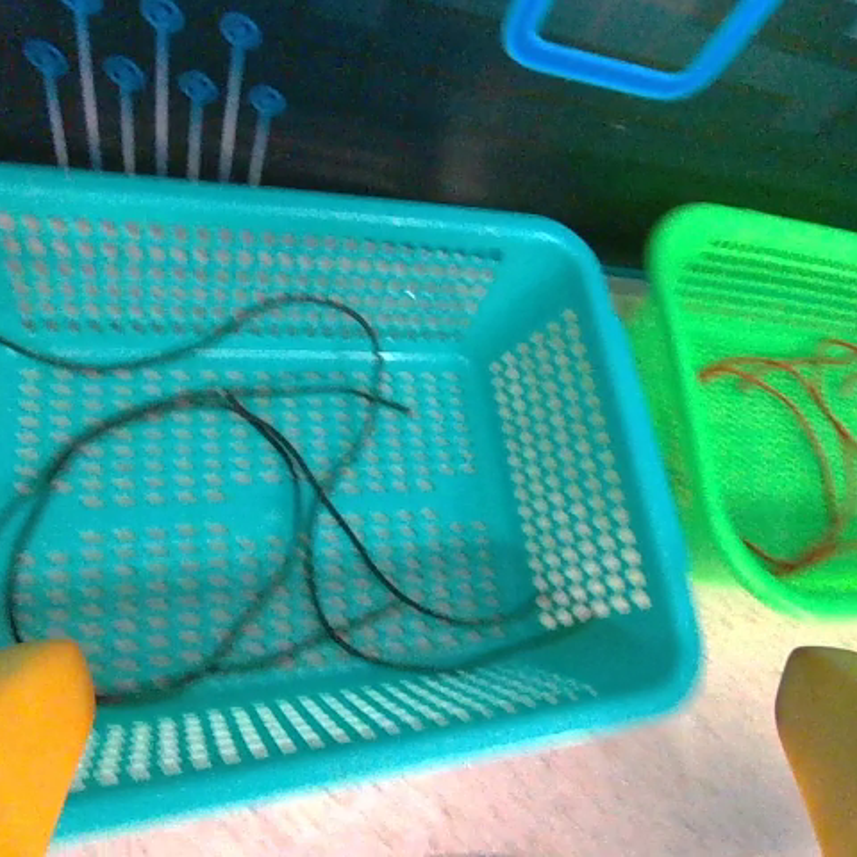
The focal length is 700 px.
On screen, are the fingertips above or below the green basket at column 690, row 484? below
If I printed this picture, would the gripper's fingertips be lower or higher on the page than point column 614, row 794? higher
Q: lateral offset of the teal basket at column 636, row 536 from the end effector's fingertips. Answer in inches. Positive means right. 4.0
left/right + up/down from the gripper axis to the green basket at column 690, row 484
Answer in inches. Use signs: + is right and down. (5.6, 5.0)
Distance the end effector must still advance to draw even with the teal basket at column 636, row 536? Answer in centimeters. 21.7
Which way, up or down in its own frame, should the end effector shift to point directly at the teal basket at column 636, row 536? down
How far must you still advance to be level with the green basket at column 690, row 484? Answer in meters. 0.259
